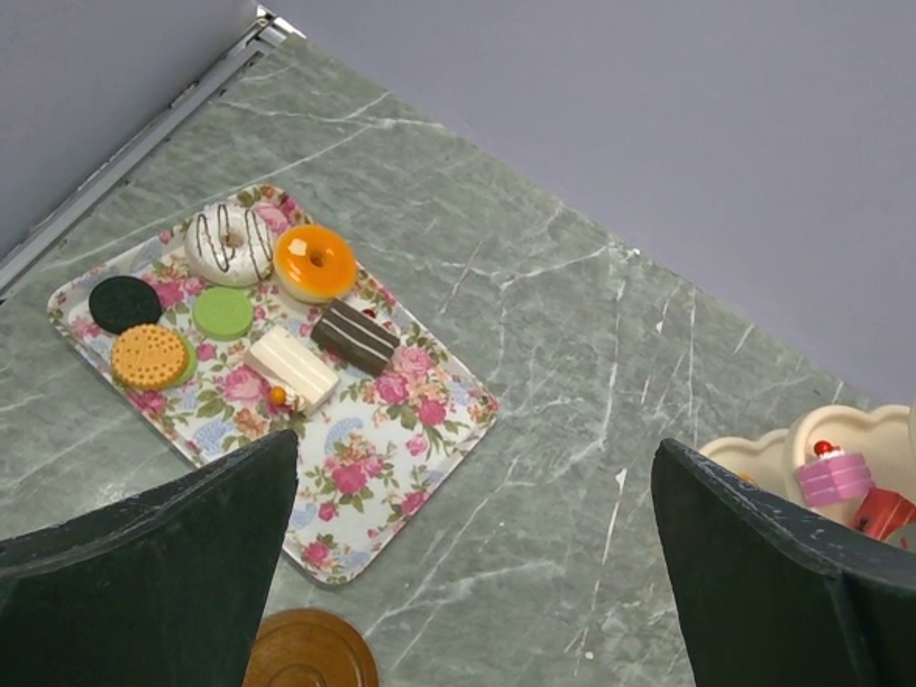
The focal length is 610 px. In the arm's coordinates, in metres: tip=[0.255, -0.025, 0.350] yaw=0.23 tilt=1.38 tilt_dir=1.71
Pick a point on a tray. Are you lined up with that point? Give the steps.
Tray: pixel (389, 467)
Where the gripper would land if lowered straight down: (278, 604)
Gap right in the image ≈ 0.068 m
Gap up in the image ≈ 0.109 m
Image right, in the arm's axes = (cos(yaw), sin(yaw)) = (cos(0.23), sin(0.23)) = (0.974, 0.228)
Image up, in the arm's axes = (-sin(yaw), cos(yaw)) = (-0.228, 0.974)
Move = gap right · image right + gap up · image up = 0.068 · (0.974, 0.228) + 0.109 · (-0.228, 0.974) = (0.041, 0.122) m
Goal = tip + move = (0.255, -0.025) + (0.041, 0.122) = (0.296, 0.097) m
Length of the move = √(0.041² + 0.122²) = 0.129 m
Lined up (within 0.02 m)? 0.129 ≥ 0.02, so no
